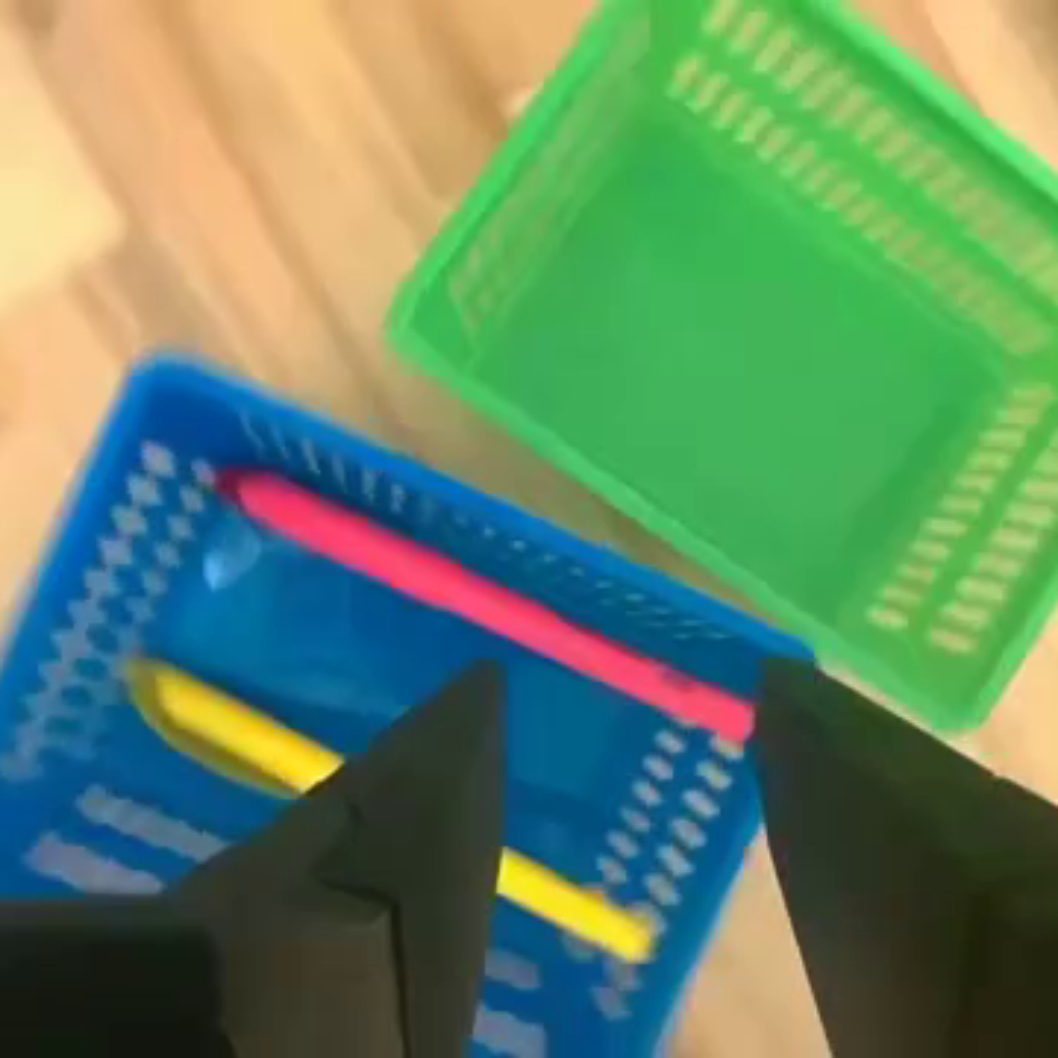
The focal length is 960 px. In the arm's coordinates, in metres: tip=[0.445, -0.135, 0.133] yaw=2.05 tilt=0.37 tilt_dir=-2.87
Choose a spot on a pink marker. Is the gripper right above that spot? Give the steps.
Pink marker: pixel (468, 598)
Spot straight below the gripper: (566, 619)
Offset right in the picture ≈ -0.021 m
Offset up in the picture ≈ 0.004 m
Picture right, in the arm's axes = (cos(yaw), sin(yaw)) = (cos(2.05), sin(2.05)) = (-0.461, 0.887)
Picture up, in the arm's axes = (-sin(yaw), cos(yaw)) = (-0.887, -0.461)
Move = offset right × picture right + offset up × picture up = -0.021 × (-0.461, 0.887) + 0.004 × (-0.887, -0.461) = (0.006, -0.020) m
Goal = tip + move = (0.445, -0.135) + (0.006, -0.020) = (0.451, -0.155) m
Length of the move = √(0.006² + (-0.020)²) = 0.021 m
Lined up (within 0.02 m)? 0.021 ≥ 0.02, so no
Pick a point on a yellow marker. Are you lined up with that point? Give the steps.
Yellow marker: pixel (254, 739)
Spot straight below the gripper: (566, 619)
Offset right in the picture ≈ -0.072 m
Offset up in the picture ≈ -0.029 m
Picture right, in the arm's axes = (cos(yaw), sin(yaw)) = (cos(2.05), sin(2.05)) = (-0.461, 0.887)
Picture up, in the arm's axes = (-sin(yaw), cos(yaw)) = (-0.887, -0.461)
Move = offset right × picture right + offset up × picture up = -0.072 × (-0.461, 0.887) + (-0.029) × (-0.887, -0.461) = (0.059, -0.050) m
Goal = tip + move = (0.445, -0.135) + (0.059, -0.050) = (0.504, -0.185) m
Length of the move = √(0.059² + (-0.050)²) = 0.077 m
Lined up (within 0.02 m)? 0.077 ≥ 0.02, so no
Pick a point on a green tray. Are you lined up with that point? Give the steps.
Green tray: pixel (809, 336)
Spot straight below the gripper: (566, 619)
Offset right in the picture ≈ 0.070 m
Offset up in the picture ≈ 0.072 m
Picture right, in the arm's axes = (cos(yaw), sin(yaw)) = (cos(2.05), sin(2.05)) = (-0.461, 0.887)
Picture up, in the arm's axes = (-sin(yaw), cos(yaw)) = (-0.887, -0.461)
Move = offset right × picture right + offset up × picture up = 0.070 × (-0.461, 0.887) + 0.072 × (-0.887, -0.461) = (-0.096, 0.029) m
Goal = tip + move = (0.445, -0.135) + (-0.096, 0.029) = (0.349, -0.106) m
Length of the move = √((-0.096)² + 0.029²) = 0.100 m
Lined up (within 0.02 m)? 0.100 ≥ 0.02, so no
